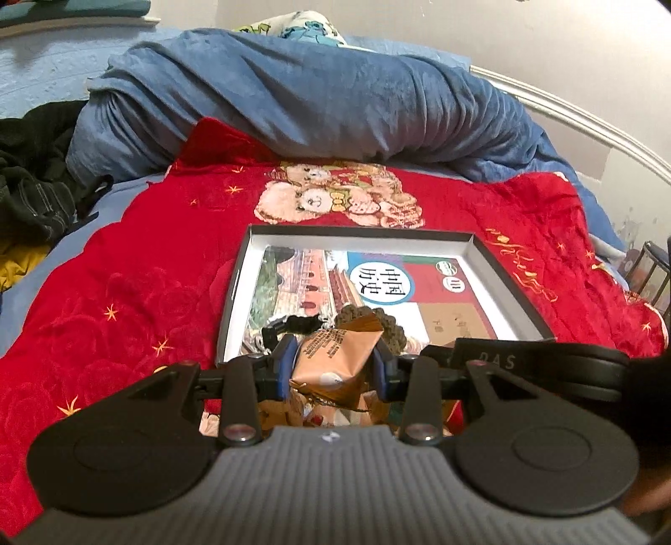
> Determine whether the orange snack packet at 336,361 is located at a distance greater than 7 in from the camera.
No.
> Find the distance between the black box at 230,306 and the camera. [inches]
Around 10.9 in.
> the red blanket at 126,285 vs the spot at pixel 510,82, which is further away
The spot at pixel 510,82.
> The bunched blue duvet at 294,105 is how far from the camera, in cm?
Around 57.8 cm.
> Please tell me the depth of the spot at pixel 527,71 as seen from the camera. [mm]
Around 859 mm.
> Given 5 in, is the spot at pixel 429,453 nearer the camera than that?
Yes.
